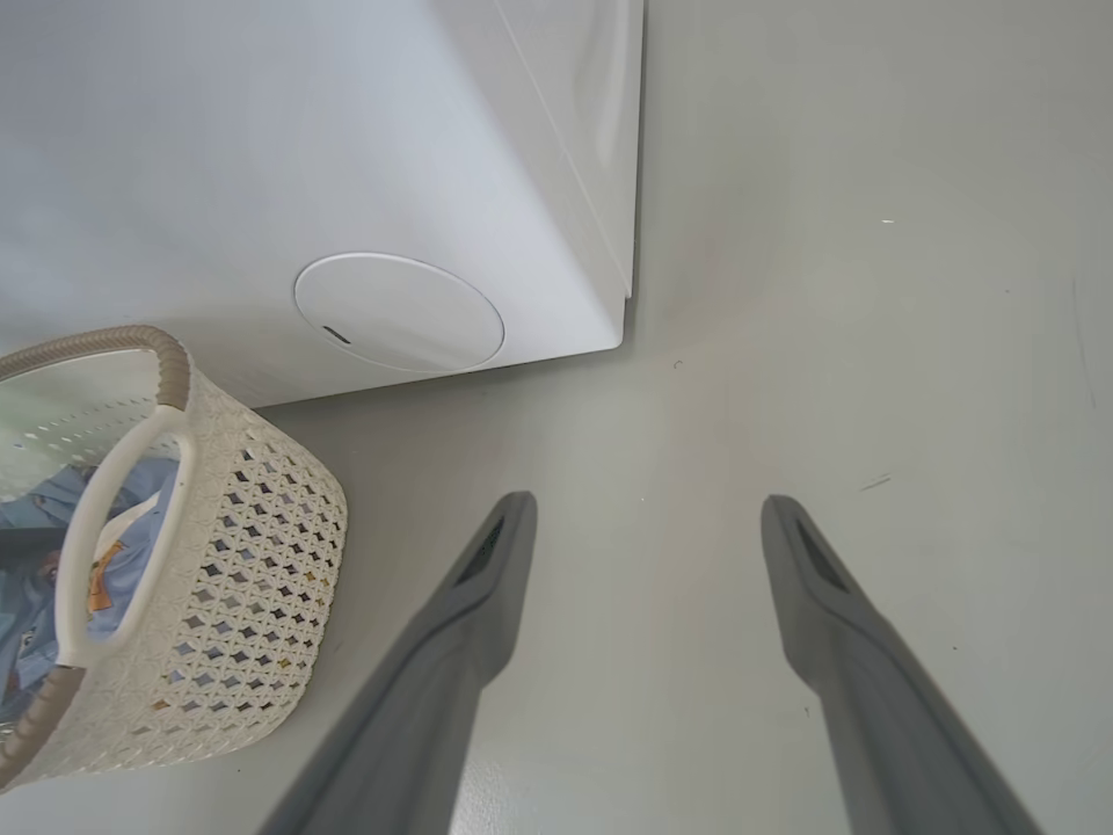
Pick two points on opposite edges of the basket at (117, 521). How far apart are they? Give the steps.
True size ≈ 21.0 cm
Opposite edges: (117, 328), (117, 768)
Size in the image = 768 − 328 = 440 px
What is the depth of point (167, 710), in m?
0.238
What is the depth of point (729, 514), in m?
0.288
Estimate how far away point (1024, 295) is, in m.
0.288
